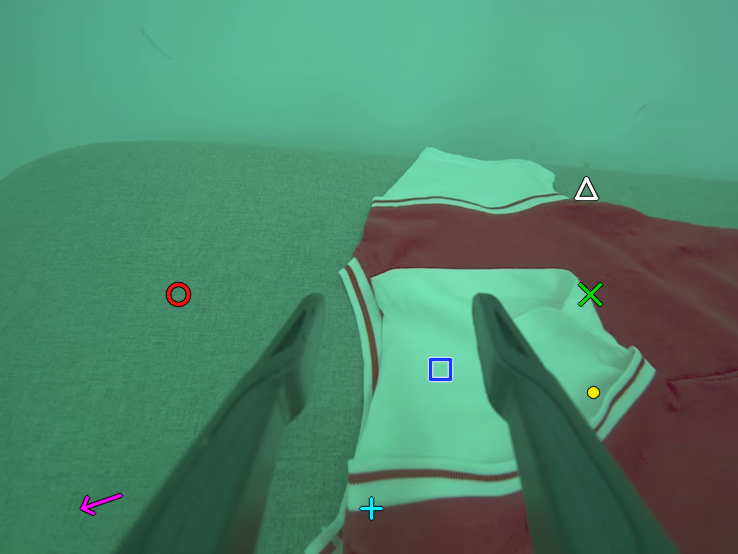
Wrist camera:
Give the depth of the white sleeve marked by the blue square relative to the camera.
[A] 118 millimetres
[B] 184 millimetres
B
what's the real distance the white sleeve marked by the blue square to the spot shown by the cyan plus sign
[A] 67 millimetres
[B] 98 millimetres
A
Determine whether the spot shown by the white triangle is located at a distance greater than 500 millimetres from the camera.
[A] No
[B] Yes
A
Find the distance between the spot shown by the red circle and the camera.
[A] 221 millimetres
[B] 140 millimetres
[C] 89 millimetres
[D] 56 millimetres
A
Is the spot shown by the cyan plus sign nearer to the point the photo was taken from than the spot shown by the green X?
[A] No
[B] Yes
B
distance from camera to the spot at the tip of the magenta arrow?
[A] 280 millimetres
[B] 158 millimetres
B
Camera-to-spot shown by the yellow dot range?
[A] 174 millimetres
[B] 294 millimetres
A
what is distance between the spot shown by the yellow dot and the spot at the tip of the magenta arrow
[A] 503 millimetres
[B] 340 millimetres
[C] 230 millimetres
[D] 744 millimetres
C
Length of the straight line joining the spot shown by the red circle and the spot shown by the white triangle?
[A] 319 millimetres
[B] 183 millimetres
A
